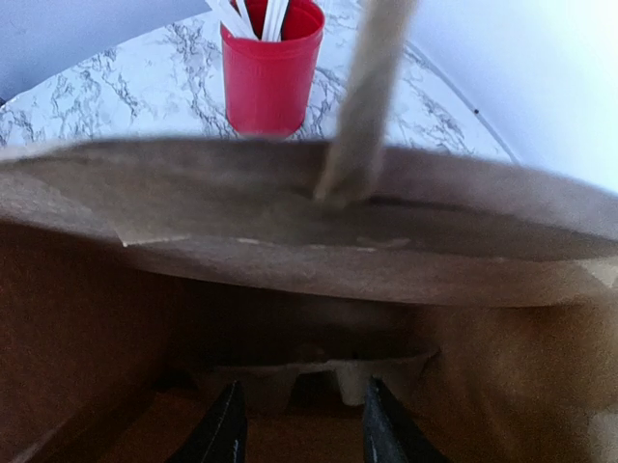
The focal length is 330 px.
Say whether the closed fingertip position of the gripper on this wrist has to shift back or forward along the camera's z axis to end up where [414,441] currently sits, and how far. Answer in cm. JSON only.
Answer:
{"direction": "back", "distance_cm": 3.3}

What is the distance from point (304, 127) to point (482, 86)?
335 mm

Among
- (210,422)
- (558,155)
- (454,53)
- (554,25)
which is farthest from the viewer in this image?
(454,53)

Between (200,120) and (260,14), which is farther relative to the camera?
(200,120)

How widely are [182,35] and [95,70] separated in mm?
154

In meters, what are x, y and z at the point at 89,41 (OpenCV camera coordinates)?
(-0.363, -0.321, 0.429)

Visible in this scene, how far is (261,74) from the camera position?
0.993 feet

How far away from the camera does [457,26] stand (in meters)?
0.455

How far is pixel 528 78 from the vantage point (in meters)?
0.396

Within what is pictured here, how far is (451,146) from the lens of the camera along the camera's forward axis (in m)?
0.449

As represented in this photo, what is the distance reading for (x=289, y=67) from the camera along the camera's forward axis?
0.978 feet

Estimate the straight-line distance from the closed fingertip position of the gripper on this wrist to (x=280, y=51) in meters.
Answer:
0.281

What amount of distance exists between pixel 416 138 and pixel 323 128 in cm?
13.6

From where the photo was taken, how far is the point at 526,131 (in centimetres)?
44.8

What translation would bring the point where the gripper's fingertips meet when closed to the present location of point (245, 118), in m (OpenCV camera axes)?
(-0.066, -0.181, 0.278)

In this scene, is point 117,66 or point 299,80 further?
point 117,66

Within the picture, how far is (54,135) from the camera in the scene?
36.7 cm

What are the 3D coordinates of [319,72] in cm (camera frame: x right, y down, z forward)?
(2.7, -23.4, 46.3)

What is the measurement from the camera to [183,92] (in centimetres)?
41.7

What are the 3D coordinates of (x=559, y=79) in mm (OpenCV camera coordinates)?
(378, -218, 350)

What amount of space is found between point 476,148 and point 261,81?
13.67 inches

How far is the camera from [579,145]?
14.55 inches

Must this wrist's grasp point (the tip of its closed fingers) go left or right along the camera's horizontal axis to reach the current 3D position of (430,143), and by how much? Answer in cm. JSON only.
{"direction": "right", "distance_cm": 18.4}

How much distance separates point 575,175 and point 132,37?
77.6 cm

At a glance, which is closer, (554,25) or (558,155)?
(554,25)

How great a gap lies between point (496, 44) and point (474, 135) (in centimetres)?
16.0

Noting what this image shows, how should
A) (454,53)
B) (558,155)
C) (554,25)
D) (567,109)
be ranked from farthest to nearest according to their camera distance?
(454,53) → (558,155) → (567,109) → (554,25)
